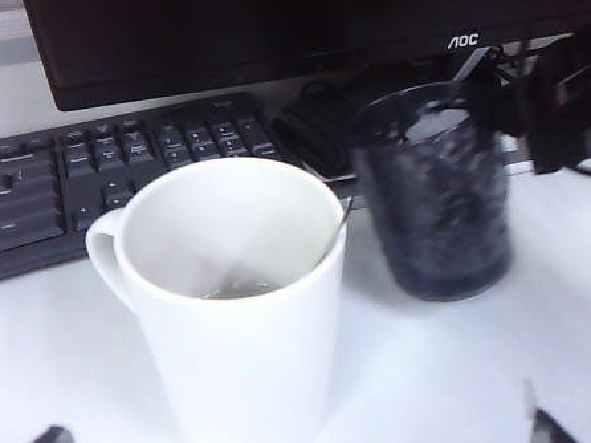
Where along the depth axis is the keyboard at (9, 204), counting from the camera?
37.8 cm

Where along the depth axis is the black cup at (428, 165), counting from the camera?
28.3 cm

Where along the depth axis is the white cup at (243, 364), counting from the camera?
21.5 cm

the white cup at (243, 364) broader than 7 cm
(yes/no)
Yes

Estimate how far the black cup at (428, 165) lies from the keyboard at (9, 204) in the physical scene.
26.9 cm

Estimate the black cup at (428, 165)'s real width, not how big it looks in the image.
7.1 cm

